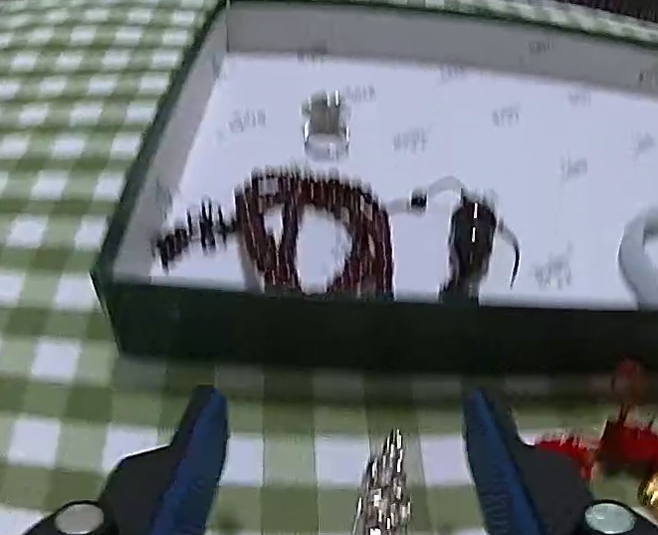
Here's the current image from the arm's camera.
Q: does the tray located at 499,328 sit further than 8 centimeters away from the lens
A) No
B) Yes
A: B
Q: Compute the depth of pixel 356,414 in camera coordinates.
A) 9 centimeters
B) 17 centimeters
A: B
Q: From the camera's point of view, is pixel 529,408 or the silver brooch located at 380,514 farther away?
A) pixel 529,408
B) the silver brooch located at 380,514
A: A
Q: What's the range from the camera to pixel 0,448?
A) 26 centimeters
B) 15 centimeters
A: B
